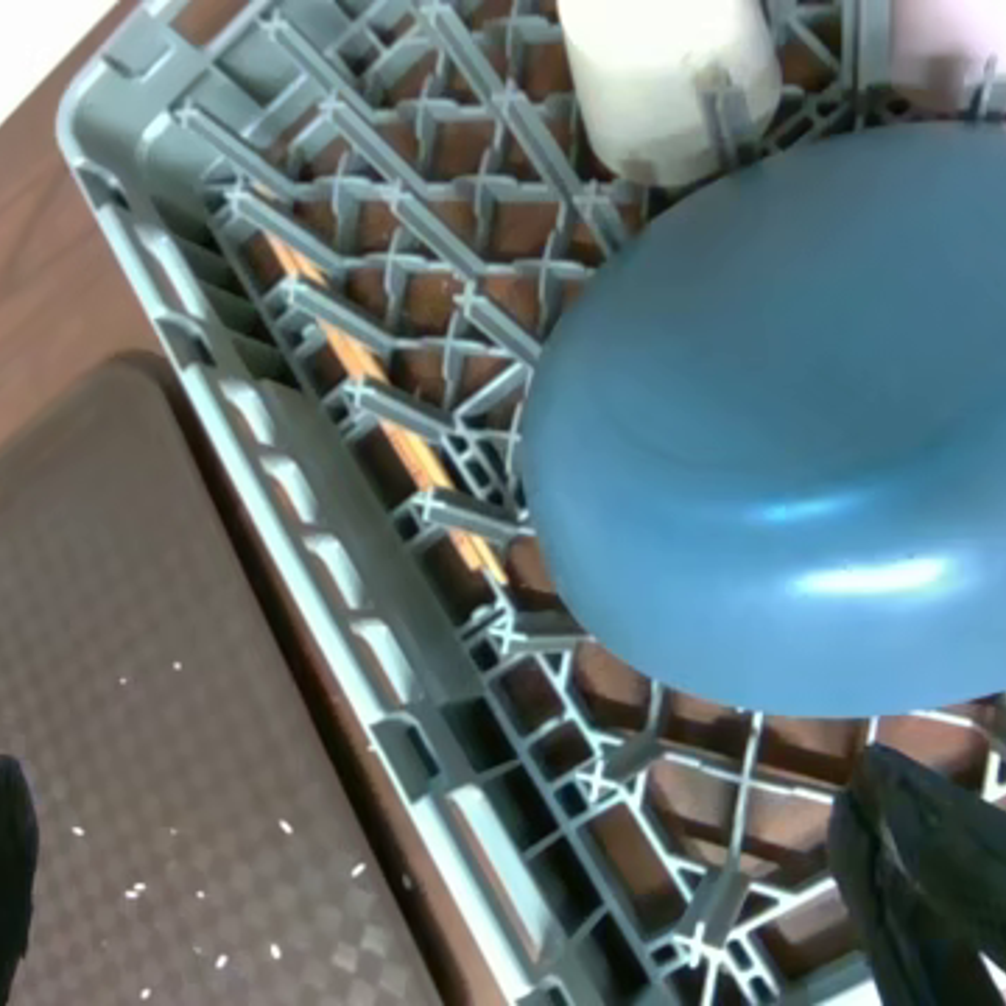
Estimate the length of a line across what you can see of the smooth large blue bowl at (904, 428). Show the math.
Physical size ≈ 16.1 cm
Edges: (817, 147), (974, 695)
Size in the image = √((974 − 817)² + (695 − 147)²) = 570 px
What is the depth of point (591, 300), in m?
0.289
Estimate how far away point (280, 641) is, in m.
0.446
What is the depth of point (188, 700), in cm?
46.2
